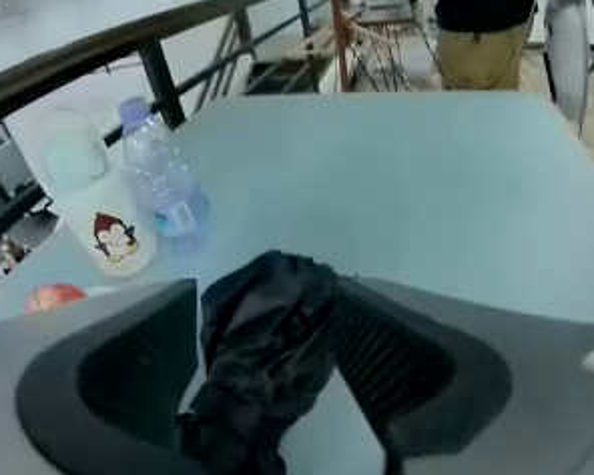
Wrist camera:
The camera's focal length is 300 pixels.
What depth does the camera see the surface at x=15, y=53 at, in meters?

3.909 meters

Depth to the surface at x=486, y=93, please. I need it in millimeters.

561 millimeters

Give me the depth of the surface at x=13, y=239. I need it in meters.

3.719 meters

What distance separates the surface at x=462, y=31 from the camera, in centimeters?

71.6 centimeters

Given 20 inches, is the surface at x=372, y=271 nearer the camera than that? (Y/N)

Y

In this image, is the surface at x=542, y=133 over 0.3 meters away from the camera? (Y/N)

Y

